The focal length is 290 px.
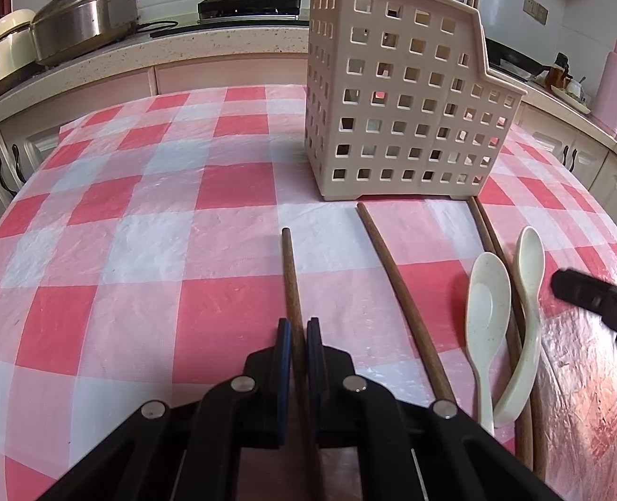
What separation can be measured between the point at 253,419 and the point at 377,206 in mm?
167

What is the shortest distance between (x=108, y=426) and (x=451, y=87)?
0.258m

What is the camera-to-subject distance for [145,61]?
12.19 inches

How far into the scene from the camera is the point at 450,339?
0.446 feet

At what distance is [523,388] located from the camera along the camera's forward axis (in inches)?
4.14

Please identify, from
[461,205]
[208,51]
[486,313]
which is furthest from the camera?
[208,51]

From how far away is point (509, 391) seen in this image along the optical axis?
0.351ft

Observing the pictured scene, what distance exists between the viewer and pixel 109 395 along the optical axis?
100 mm

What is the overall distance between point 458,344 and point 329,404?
0.312ft

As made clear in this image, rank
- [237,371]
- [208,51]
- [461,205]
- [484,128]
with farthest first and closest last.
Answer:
[208,51] > [461,205] > [484,128] > [237,371]

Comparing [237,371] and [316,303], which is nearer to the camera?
[237,371]

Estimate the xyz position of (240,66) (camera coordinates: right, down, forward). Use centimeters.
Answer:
(-10.0, -27.5, 36.4)

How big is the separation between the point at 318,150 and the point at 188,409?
6.75 inches

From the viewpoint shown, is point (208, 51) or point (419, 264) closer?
point (419, 264)

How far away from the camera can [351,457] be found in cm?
9.6

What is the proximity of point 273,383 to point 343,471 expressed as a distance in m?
0.056

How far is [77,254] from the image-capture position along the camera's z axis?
0.501 feet

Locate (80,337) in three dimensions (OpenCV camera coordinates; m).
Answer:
(-0.122, 0.046, 0.116)

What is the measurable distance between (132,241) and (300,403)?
143 mm

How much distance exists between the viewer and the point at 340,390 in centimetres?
7.6

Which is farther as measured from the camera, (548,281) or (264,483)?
(548,281)

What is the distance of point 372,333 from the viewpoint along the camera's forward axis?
137mm

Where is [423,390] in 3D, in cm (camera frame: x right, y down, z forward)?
(5.4, 6.5, 11.7)
